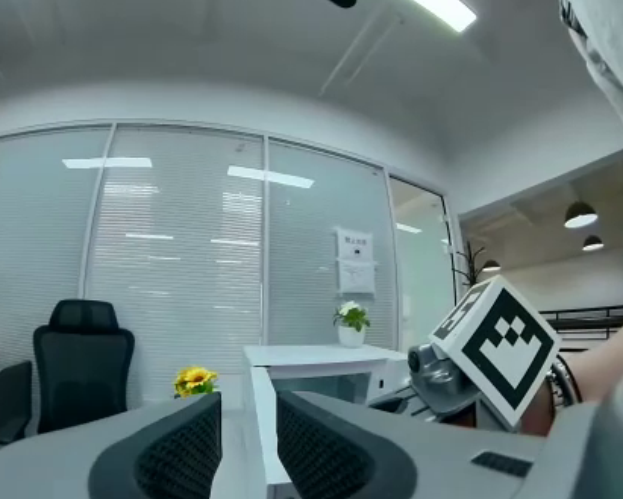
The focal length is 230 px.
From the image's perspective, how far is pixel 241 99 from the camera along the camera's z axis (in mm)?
1743

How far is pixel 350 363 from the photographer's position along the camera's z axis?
551 millimetres

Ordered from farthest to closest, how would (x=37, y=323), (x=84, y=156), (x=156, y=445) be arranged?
1. (x=84, y=156)
2. (x=37, y=323)
3. (x=156, y=445)

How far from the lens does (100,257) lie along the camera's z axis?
0.986 meters

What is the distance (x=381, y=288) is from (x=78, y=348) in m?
2.078

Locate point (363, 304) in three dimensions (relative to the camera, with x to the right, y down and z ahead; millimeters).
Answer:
(399, 403, 1750)

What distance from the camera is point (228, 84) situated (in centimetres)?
173.0

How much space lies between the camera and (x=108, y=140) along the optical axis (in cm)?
114.7

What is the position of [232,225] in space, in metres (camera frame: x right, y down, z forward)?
(-0.499, -0.167, 1.426)

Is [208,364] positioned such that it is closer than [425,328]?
Yes

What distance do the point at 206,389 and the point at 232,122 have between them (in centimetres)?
181.8

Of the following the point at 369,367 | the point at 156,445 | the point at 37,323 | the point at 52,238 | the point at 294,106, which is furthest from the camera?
the point at 294,106

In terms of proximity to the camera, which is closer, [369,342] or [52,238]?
[52,238]

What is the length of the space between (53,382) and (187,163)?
156.8cm

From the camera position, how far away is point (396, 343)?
1.826m

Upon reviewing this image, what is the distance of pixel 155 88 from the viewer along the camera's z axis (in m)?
1.418

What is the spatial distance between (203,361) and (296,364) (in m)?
0.941

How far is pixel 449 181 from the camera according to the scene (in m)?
2.830

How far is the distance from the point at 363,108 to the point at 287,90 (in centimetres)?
85.8

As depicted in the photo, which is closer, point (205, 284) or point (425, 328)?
point (205, 284)

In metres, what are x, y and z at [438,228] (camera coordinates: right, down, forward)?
(1.407, -0.253, 2.548)

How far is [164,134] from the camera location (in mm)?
1366

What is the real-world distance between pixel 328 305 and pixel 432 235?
153.8 cm
